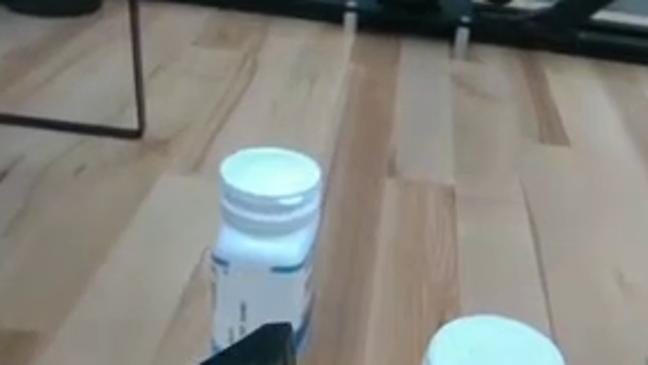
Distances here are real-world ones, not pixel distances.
how far between point <72, 297> and point <614, 207>
Spell it out.
Answer:
three hundred sixteen millimetres
how far between point <191, 334> and point <437, 159>
Spell it out.
Answer:
two hundred twenty-six millimetres
how far between point <70, 53> and point <198, 70>
Spell it out.
Answer:
ninety-eight millimetres
